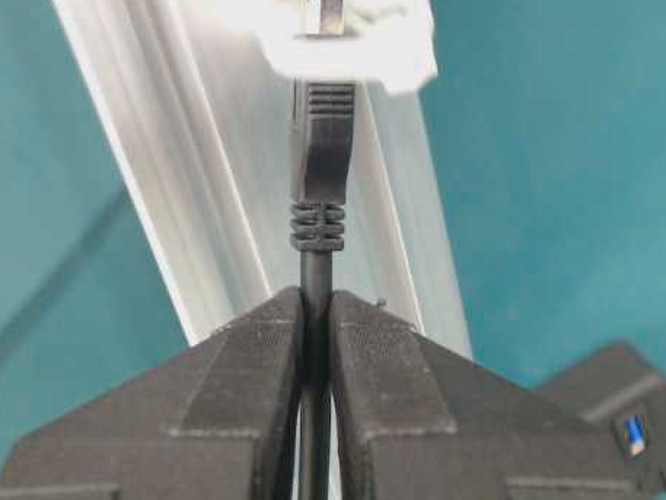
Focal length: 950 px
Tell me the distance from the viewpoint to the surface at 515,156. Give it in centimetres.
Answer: Approx. 23 cm
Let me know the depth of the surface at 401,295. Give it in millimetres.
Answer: Approx. 205 mm
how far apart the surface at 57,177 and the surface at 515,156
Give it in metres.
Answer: Approx. 0.11 m
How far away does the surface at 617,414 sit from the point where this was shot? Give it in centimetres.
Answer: Approx. 25 cm
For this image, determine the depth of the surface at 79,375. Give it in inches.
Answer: Approx. 9 in
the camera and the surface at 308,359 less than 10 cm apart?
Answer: No
